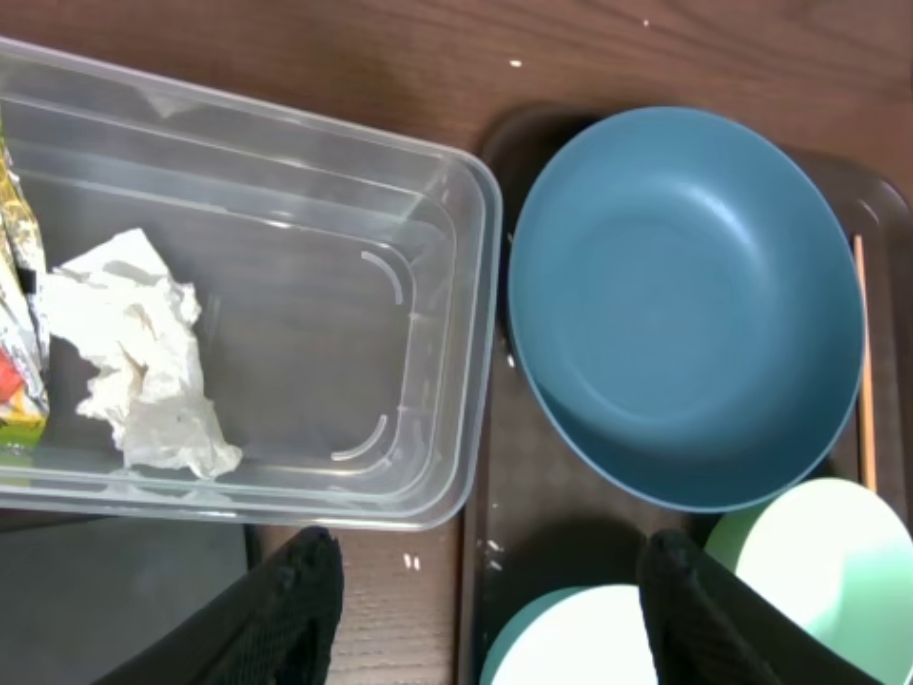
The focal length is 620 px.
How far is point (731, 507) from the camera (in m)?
0.293
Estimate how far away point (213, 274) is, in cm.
28.6
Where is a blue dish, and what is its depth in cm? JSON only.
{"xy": [687, 303], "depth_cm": 35.3}
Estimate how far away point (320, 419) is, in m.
0.291
